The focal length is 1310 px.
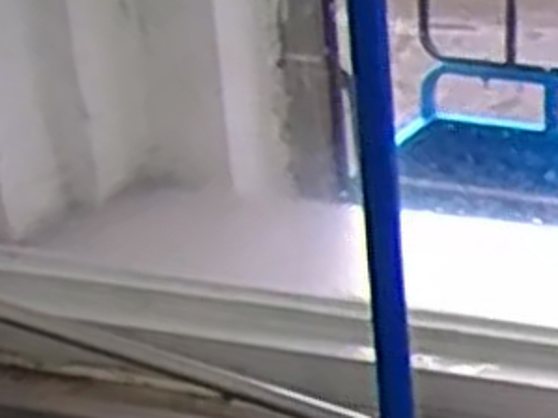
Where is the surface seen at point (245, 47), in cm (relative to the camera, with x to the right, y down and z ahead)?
(-3.2, -15.8, 130.5)

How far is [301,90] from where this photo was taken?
132.0 centimetres

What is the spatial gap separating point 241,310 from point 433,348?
0.14 metres

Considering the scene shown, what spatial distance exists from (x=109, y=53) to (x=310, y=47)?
0.635 ft

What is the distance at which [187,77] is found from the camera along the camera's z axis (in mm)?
1318

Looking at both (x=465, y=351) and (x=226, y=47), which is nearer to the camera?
(x=465, y=351)

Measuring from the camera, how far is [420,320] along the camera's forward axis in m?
0.89

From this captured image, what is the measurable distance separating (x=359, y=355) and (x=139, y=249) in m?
0.37

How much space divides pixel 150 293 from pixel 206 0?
1.301ft

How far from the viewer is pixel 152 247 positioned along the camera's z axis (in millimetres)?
1209

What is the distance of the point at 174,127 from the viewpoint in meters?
1.35

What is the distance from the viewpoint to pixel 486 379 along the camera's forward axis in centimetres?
86.0

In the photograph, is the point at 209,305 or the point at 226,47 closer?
the point at 209,305

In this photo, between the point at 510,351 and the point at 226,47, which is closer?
the point at 510,351

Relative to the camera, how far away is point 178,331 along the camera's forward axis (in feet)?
3.08

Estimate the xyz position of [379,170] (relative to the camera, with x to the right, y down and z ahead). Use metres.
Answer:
(0.052, -0.020, 0.675)

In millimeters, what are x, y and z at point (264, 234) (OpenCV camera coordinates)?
(-13, 23, 1223)

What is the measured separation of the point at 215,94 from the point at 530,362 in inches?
22.61

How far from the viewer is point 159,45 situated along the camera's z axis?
129.0cm

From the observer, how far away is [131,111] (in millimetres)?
1347

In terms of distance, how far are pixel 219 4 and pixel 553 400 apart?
575 millimetres
